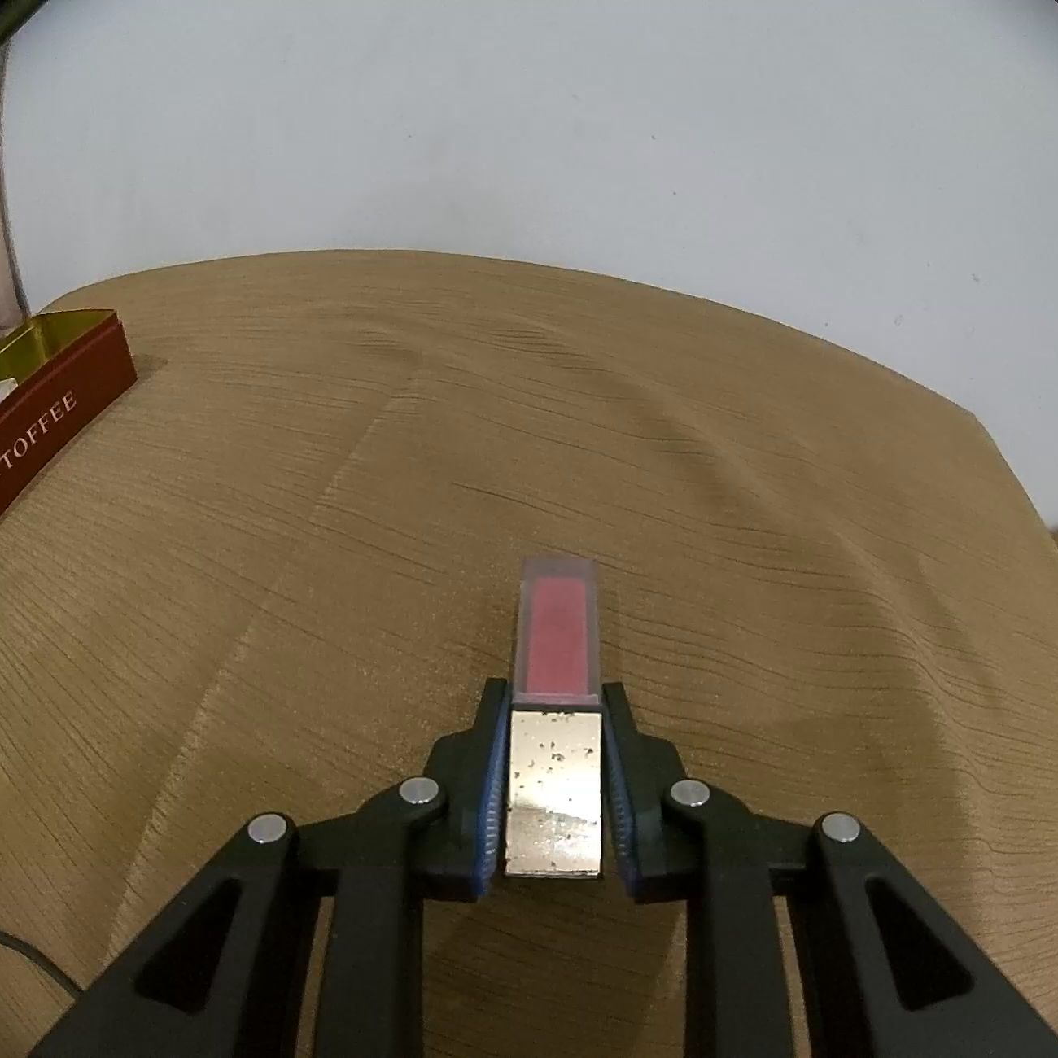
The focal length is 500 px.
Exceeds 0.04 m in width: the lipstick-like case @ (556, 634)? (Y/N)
N

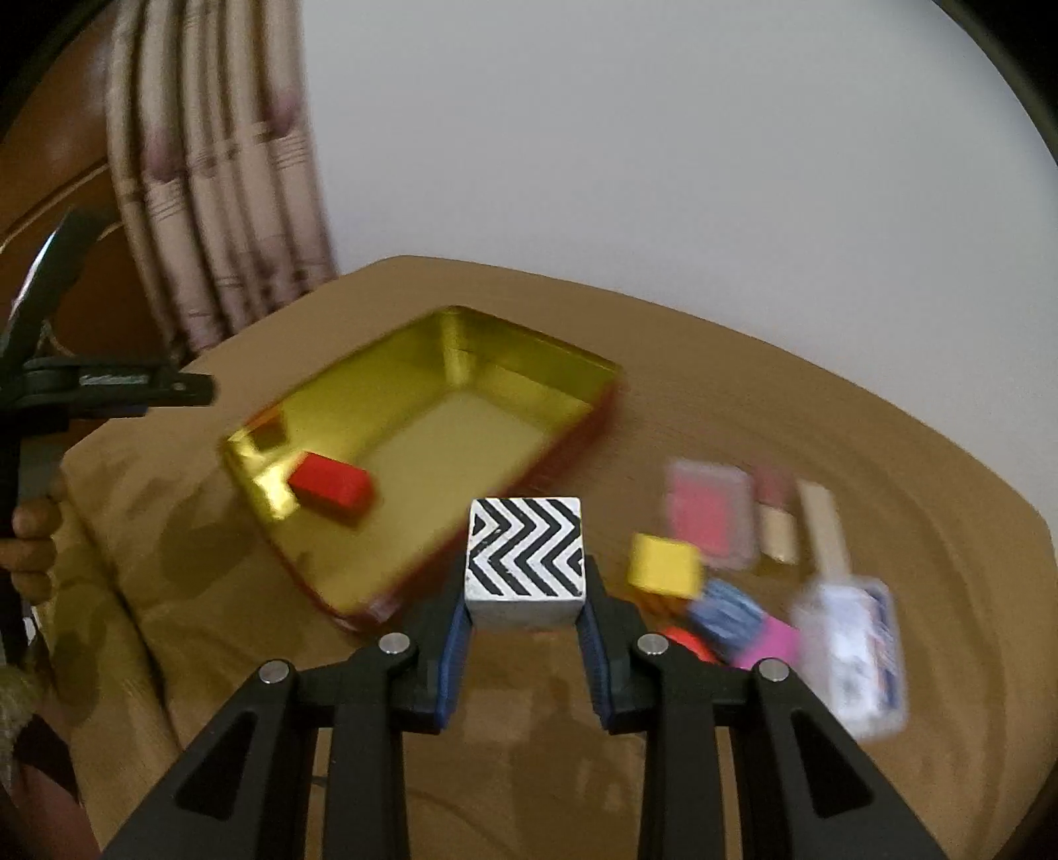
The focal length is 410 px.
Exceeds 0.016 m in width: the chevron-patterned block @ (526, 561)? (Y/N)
Y

